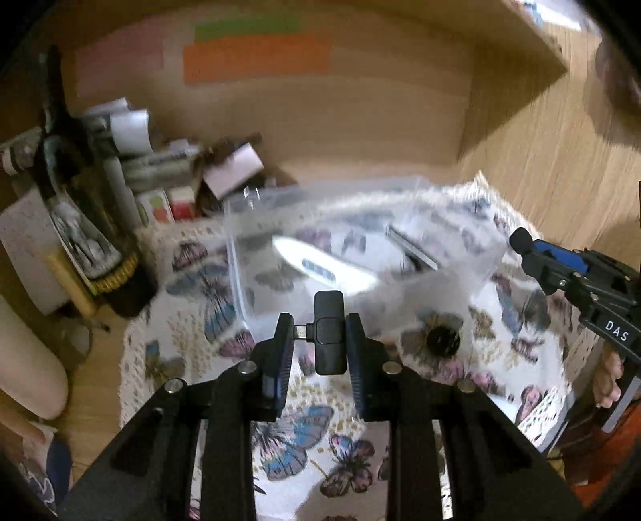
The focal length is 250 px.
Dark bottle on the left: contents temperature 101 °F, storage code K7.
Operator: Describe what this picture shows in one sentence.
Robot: A black gripper reaches over a wooden surface with a butterfly-patterned cloth and a clear plastic container, with a dark bottle and assorted items on the left and another black device marked PULSE on the right.
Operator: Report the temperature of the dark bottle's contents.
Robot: The bottle's contents are at 101 °F.
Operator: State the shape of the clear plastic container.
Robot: The clear plastic container is rectangular.
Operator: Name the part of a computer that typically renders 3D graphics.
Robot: The graphics processing unit (GPU).
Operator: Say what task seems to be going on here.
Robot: The gripper seems to be handling a small black object near the clear plastic container, perhaps to put it in or after taking it out.
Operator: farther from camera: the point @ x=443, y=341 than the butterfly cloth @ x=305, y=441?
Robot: yes
